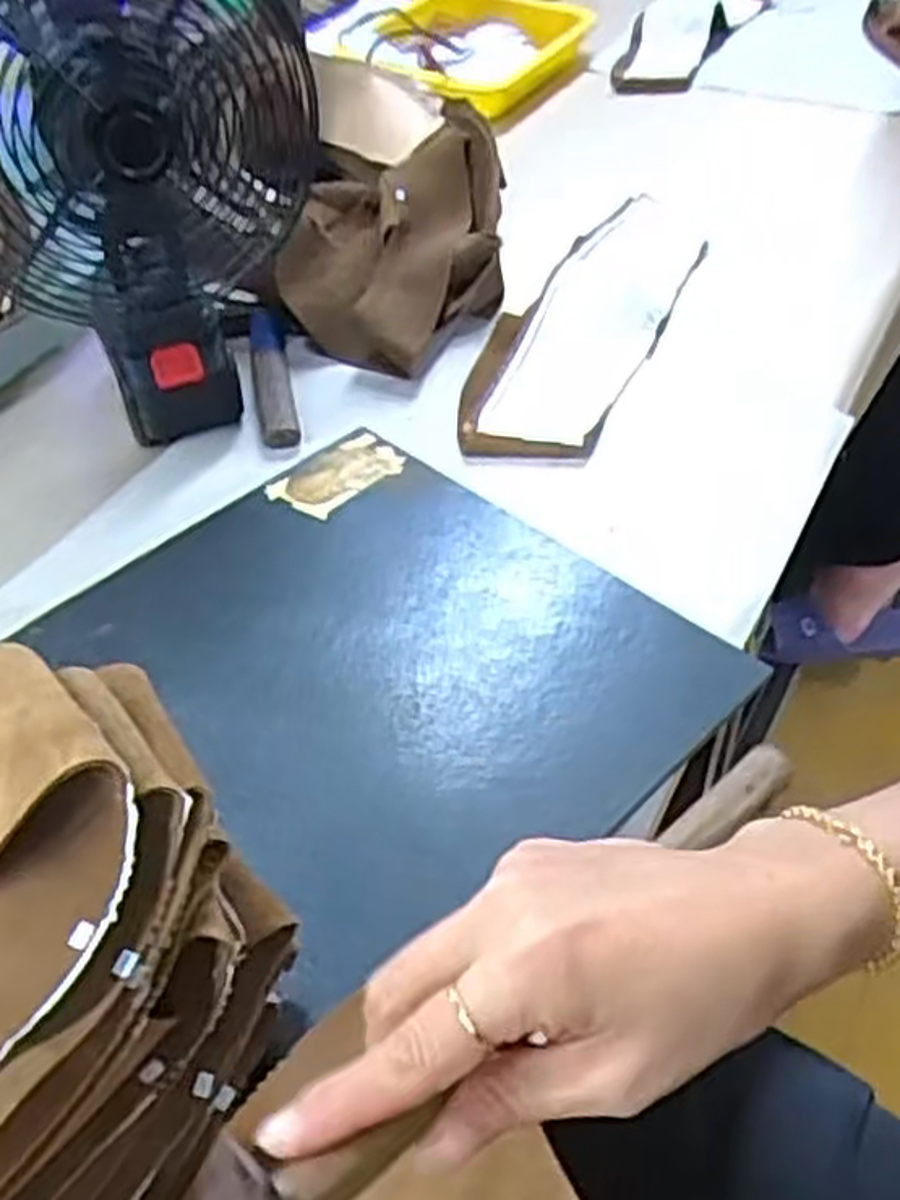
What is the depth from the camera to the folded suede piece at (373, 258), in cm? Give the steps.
Edge pixels: (465, 104), (321, 353)
Actual span across the view ≈ 21.3 cm
Span in pixels = √((465 - 321)² + (353 - 104)²) = 288 px
Focal length ≈ 1110 px
Distance = focal length × actual span / span in pixels = 1110 × 21.3 / 288 = 82.1 cm
